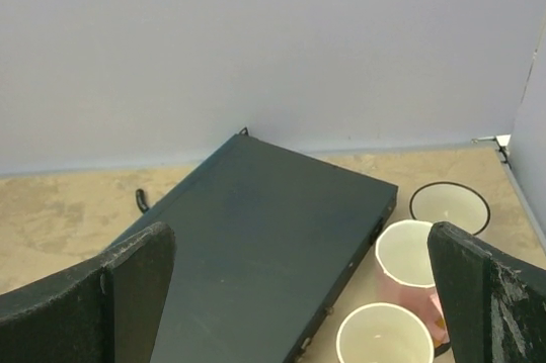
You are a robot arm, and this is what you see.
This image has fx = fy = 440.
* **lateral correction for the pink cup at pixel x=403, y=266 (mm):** right by 105
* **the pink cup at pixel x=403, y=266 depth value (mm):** 466
